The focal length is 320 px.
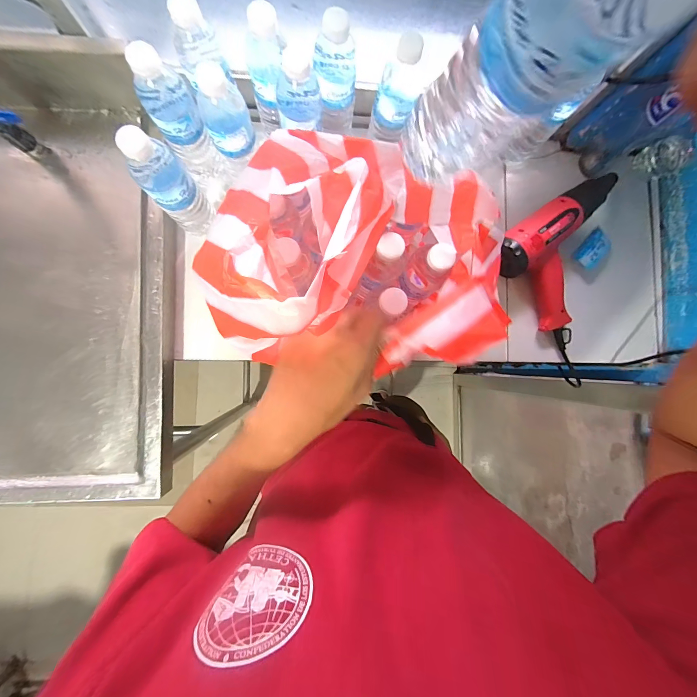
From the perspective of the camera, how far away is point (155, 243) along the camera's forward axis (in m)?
0.51

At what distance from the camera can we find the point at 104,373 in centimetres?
49.6

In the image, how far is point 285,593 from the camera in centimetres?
22.0

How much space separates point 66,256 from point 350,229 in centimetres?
53.7

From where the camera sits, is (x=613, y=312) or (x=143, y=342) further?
(x=613, y=312)

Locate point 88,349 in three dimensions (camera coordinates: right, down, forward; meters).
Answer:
(-0.401, 0.001, 0.495)

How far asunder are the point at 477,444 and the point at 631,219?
1234mm

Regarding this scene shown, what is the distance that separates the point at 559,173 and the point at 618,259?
198 millimetres

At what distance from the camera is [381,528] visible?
273mm

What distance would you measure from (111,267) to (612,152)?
88.7 centimetres

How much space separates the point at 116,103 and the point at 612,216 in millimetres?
910

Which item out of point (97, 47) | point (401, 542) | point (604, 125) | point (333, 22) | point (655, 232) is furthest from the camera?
point (655, 232)

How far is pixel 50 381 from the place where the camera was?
19.48 inches

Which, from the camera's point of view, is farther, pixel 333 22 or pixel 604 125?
pixel 604 125

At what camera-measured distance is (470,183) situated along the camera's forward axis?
0.36 meters

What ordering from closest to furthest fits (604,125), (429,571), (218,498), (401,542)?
(429,571) < (401,542) < (218,498) < (604,125)

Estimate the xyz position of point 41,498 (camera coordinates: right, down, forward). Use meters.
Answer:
(-0.455, 0.222, 0.475)

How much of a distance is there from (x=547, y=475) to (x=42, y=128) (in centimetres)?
209.2

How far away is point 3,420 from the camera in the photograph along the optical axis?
0.49 meters

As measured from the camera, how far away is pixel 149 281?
503mm

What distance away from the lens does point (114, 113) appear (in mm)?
516

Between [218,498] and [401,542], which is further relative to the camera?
[218,498]

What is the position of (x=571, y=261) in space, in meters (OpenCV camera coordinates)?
(0.420, -0.163, 0.603)
